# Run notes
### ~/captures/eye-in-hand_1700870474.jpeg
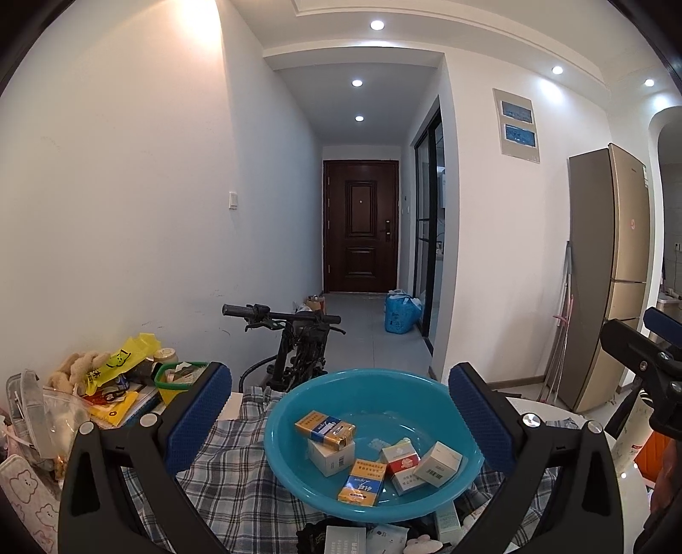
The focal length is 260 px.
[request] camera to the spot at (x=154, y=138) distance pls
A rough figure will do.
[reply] 62cm
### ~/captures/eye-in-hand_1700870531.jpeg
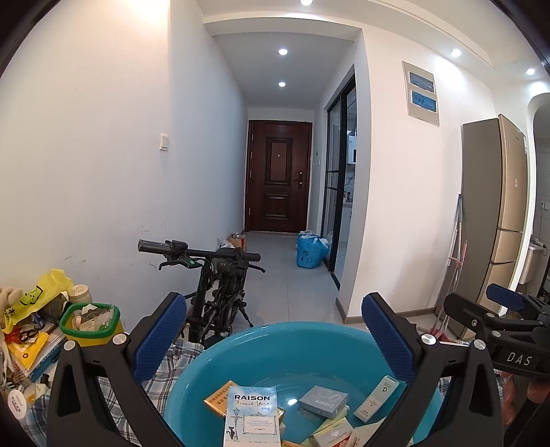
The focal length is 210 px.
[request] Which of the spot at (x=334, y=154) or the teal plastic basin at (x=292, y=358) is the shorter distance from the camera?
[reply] The teal plastic basin at (x=292, y=358)
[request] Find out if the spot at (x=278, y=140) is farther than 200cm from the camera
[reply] Yes
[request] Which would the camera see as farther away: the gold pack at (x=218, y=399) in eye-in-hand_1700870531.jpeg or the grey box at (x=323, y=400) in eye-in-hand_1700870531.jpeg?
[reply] The grey box
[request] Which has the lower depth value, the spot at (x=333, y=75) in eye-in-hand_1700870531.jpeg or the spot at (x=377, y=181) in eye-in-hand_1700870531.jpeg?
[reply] The spot at (x=377, y=181) in eye-in-hand_1700870531.jpeg
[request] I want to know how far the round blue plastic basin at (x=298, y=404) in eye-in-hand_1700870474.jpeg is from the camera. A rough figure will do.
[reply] 43cm
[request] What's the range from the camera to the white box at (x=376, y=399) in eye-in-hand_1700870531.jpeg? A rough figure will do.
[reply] 21cm
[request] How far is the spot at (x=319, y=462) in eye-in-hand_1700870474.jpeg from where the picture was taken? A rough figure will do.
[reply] 35cm
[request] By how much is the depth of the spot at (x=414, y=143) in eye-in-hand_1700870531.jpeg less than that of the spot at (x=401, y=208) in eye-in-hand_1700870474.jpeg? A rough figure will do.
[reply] 264cm
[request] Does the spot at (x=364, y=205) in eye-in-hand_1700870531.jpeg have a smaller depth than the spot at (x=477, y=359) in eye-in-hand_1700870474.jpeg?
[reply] Yes
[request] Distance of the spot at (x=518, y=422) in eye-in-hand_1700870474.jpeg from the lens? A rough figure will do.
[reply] 6cm
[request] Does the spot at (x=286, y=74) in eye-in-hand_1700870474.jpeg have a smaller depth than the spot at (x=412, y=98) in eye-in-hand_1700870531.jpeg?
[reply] No
